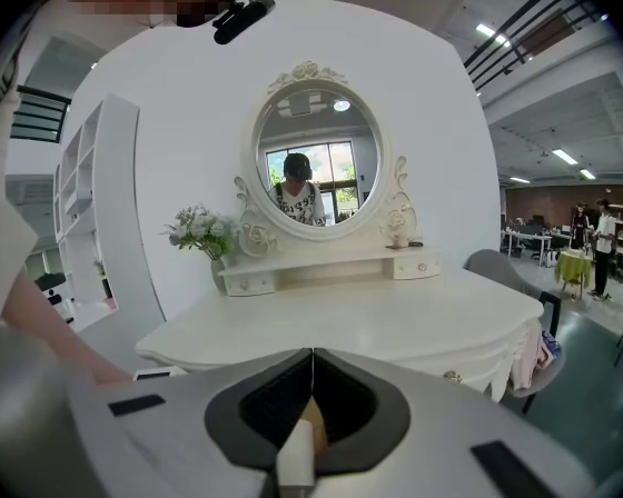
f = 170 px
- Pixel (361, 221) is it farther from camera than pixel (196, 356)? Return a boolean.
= true
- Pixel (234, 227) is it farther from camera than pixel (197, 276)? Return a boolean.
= false
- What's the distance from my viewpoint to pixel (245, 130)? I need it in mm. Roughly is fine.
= 539
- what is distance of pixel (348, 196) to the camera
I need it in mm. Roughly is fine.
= 601
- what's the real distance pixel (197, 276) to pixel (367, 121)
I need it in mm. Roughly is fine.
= 945
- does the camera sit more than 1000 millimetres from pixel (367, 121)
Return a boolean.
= false
